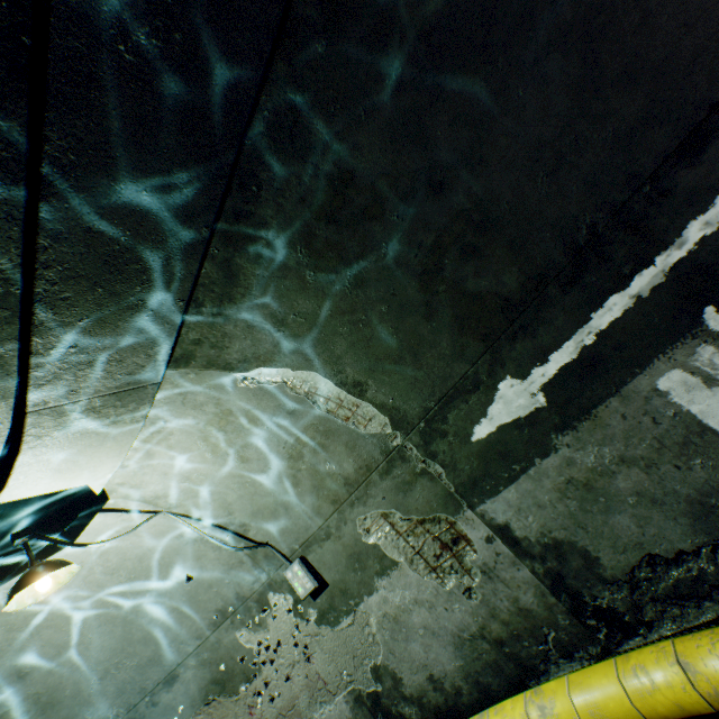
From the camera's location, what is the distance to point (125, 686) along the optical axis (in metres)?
4.26

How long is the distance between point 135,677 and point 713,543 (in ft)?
19.9

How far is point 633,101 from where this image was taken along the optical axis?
2.22 metres

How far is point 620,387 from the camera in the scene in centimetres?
271

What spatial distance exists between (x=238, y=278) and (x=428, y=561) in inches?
138

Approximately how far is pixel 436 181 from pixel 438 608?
4.23 meters

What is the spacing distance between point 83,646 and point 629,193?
270 inches

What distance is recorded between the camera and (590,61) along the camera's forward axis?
2158mm

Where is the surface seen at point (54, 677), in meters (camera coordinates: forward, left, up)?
(3.98, 3.37, -3.52)

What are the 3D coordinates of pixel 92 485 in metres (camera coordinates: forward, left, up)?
(3.18, 2.36, -1.12)

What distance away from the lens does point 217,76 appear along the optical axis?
1608mm

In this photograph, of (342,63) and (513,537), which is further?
(513,537)

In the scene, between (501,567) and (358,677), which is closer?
(501,567)

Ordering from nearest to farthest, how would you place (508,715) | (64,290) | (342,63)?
(64,290)
(342,63)
(508,715)

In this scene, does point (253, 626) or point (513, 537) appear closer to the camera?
point (513, 537)

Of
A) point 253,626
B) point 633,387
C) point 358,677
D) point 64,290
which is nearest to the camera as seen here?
point 64,290

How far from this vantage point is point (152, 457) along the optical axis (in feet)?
11.8

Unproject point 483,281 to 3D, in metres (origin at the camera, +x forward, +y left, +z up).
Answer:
(2.90, -1.00, 0.63)

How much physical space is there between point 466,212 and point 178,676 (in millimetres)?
6104

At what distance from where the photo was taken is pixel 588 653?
3.22m

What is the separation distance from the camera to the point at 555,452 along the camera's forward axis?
10.0ft

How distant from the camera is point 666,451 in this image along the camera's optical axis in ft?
8.67

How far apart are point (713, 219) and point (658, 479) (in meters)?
1.83
